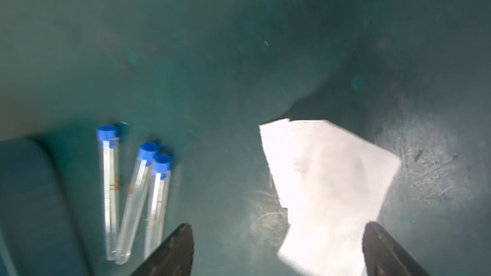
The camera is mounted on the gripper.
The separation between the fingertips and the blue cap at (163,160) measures 6.7 in.
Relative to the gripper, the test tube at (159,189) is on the left.
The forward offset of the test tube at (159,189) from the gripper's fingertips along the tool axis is 4.6 in.
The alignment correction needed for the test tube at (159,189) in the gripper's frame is 5.0 in left and 3.6 in down.
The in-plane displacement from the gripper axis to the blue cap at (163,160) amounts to 4.5 in left and 2.1 in down.
